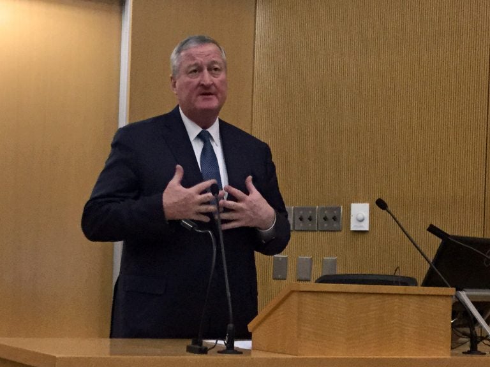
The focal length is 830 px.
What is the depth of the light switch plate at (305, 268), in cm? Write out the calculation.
Edge pixels: (305, 256), (303, 281)
Physical size across the view ≈ 13.3 cm
Size in the image = √((305 - 303)² + (281 - 256)²) = 25 px
Distance from the camera = focal length · physical size / size in the image = 830 · 13.3 / 25 = 441.6 cm
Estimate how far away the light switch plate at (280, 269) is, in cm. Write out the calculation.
Edge pixels: (280, 254), (279, 280)
Physical size across the view ≈ 13.8 cm
Size in the image = √((280 - 279)² + (280 - 254)²) = 26 px
Distance from the camera = focal length · physical size / size in the image = 830 · 13.8 / 26 = 440.5 cm
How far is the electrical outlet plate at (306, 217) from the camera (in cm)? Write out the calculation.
Edge pixels: (304, 206), (304, 231)
Physical size across the view ≈ 13.1 cm
Size in the image = 231 - 206 = 25 px
Distance from the camera = focal length · physical size / size in the image = 830 · 13.1 / 25 = 434.9 cm
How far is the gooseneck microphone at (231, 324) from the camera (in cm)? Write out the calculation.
Edge pixels: (211, 186), (234, 355)
Physical size across the view ≈ 39.3 cm
Size in the image = √((234 - 211)² + (355 - 186)²) = 171 px
Distance from the camera = focal length · physical size / size in the image = 830 · 39.3 / 171 = 190.8 cm
